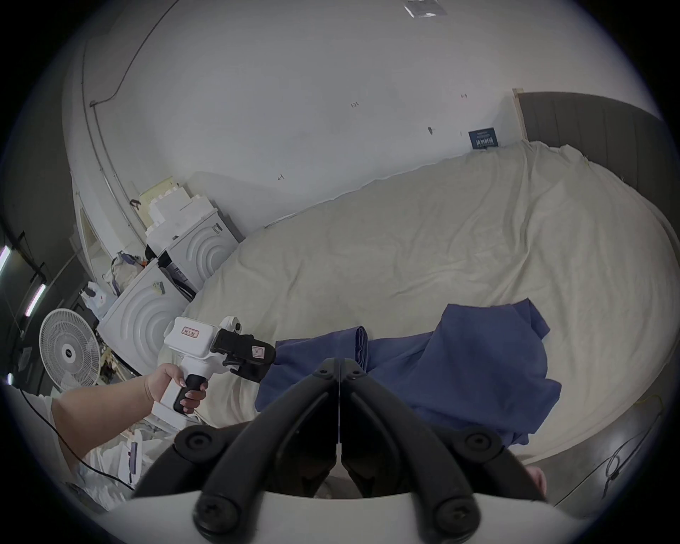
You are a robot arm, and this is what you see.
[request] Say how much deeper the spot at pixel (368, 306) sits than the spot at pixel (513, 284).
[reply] 11.9 centimetres
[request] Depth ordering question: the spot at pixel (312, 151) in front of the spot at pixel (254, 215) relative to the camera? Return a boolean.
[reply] true
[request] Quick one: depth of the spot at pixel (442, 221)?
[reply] 44.7 centimetres
